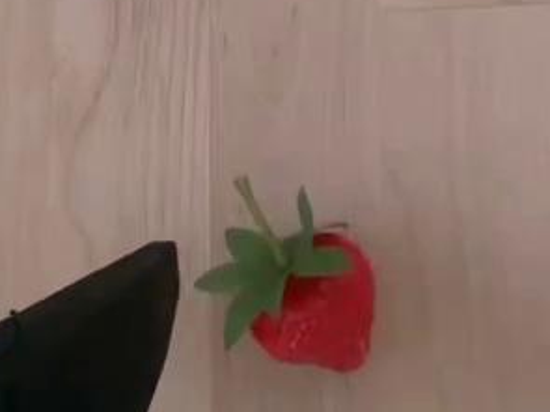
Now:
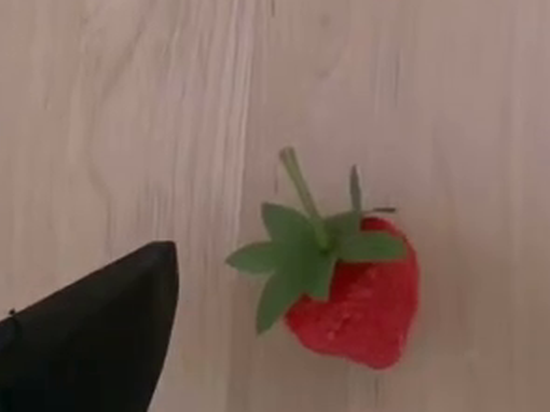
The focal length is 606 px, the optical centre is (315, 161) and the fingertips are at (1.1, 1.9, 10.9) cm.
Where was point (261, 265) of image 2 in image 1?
[226, 285]
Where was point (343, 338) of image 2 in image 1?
[307, 347]
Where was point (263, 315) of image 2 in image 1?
[230, 331]
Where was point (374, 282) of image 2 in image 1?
[326, 293]
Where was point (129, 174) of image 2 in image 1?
[105, 212]
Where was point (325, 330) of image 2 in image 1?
[289, 341]
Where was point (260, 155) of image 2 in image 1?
[223, 180]
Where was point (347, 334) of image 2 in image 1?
[310, 343]
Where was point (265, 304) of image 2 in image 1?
[231, 321]
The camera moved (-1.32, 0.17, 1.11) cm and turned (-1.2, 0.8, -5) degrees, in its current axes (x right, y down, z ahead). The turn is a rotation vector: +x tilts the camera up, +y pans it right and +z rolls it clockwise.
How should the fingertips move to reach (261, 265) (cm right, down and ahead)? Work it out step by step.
Match in image 1: (226, 285)
Lens distortion: small
Without the rotation = (226, 285) rotated by (1.2, -0.8, 5) degrees = (208, 264)
Shift in x = 208 - 261 = -53 px
Pixels from centre = 208 - 315 = -107 px
Depth = (focal length × move right - pixels from centre × move ahead) / shift = (606 × (-1.32) - (-107) × 1.11) / (-53) = (-799.92 - (-118.77)) / (-53) = -681.15 / (-53) = 12.9 cm
Right of the camera = (x - centre x) × depth / focal length = (261 - 315) × 12.9 / 606 = -1.1 cm
Down from the camera = (y - centre y) × depth / focal length = (265 - 161) × 12.9 / 606 = 2.2 cm
From the fingertips = (right, down, depth) - fingertips = (-1.1, 2.2, 12.9) - (1.1, 1.9, 10.9) = (-2.2, 0.3, 2.0) cm
Between the fingers? no
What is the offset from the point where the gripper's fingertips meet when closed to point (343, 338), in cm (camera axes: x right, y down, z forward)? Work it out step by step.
Match in image 1: (307, 347)
Lens distortion: small
Without the rotation = (307, 347) rotated by (1.2, -0.8, 5) degrees = (283, 332)
Shift in x = 283 - 343 = -60 px
Pixels from centre = 283 - 315 = -32 px
Depth = (focal length × move right - pixels from centre × move ahead) / shift = (606 × (-1.32) - (-32) × 1.11) / (-60) = (-799.92 - (-35.52)) / (-60) = -764.4 / (-60) = 12.7 cm
Right of the camera = (x - centre x) × depth / focal length = (343 - 315) × 12.7 / 606 = 0.6 cm
Down from the camera = (y - centre y) × depth / focal length = (338 - 161) × 12.7 / 606 = 3.7 cm
From the fingertips = (right, down, depth) - fingertips = (0.6, 3.7, 12.7) - (1.1, 1.9, 10.9) = (-0.5, 1.8, 1.8) cm
Between the fingers? no
